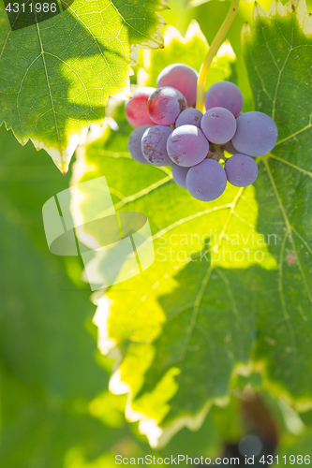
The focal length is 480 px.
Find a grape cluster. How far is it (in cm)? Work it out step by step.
Pixel: (199, 133)
Edges: (127, 101), (257, 165)
Size in pixels = √((257 - 127)² + (165 - 101)²) = 145 px
Physical size ≈ 4.7 cm
Depth = focal length · physical size / size in pixels = 480 · 4.7 / 145 = 15.6 cm
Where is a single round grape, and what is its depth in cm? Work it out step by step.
Pixel: (255, 134)
Edges: (251, 155), (259, 112)
Size in pixels = √((259 - 251)² + (155 - 112)²) = 44 px
Physical size ≈ 1.4 cm
Depth = focal length · physical size / size in pixels = 480 · 1.4 / 44 = 15.3 cm
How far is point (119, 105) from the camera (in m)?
0.208
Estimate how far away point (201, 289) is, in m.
0.215
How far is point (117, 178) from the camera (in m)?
0.207
